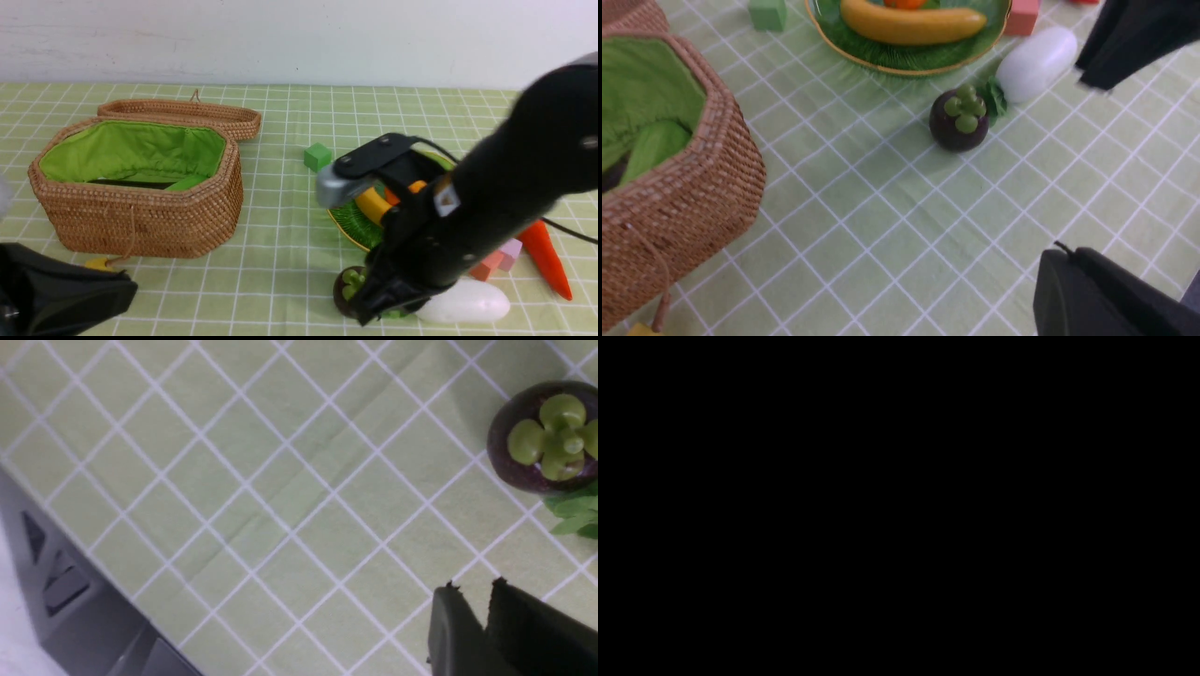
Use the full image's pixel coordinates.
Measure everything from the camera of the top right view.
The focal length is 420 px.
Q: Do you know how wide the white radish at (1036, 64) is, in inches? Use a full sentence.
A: To fit around the white radish at (1036, 64), the fingers should spread 2.3 in.
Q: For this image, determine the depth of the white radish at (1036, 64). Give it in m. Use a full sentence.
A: Looking through the camera, the white radish at (1036, 64) is about 0.477 m away.
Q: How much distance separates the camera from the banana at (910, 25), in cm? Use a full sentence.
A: The range from the camera to the banana at (910, 25) is 48.4 cm.
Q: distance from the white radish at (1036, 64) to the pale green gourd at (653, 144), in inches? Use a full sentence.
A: Taking depth into account, the white radish at (1036, 64) and the pale green gourd at (653, 144) are 15.6 in apart.
